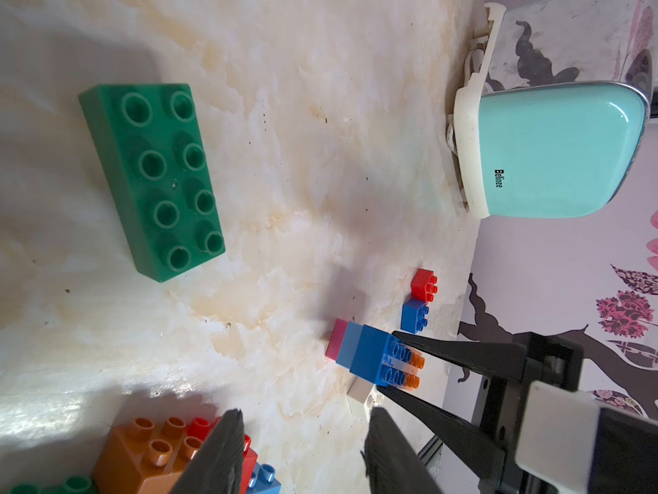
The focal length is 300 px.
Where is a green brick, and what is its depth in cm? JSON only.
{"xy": [142, 120], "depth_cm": 9.7}
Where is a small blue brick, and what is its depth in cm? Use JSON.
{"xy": [413, 312], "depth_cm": 36.8}
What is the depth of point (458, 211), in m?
0.521
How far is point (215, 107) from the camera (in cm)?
13.8
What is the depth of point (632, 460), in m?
0.099
